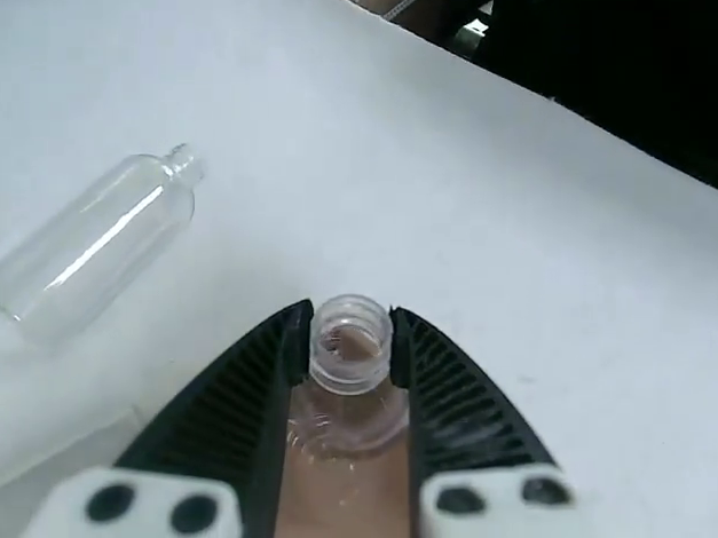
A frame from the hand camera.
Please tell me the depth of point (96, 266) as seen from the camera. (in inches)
About 9.9 inches.

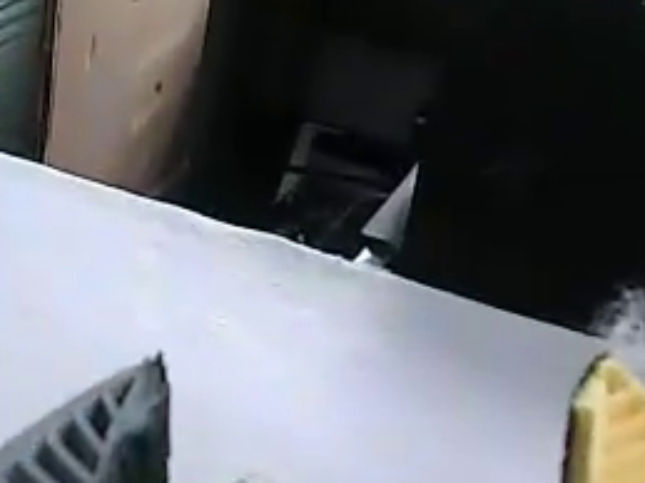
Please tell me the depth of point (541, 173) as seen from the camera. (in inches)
About 24.4 inches.

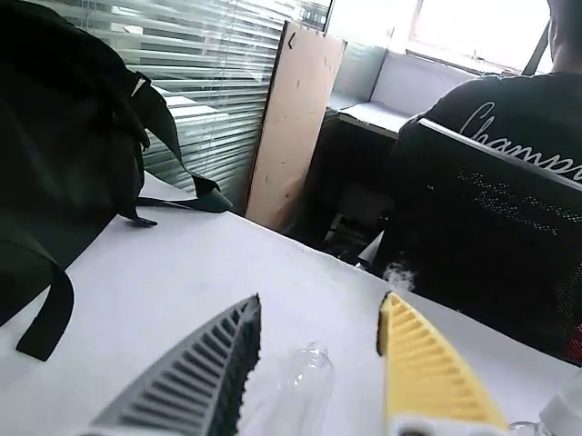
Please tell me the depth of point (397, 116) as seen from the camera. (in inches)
About 71.1 inches.

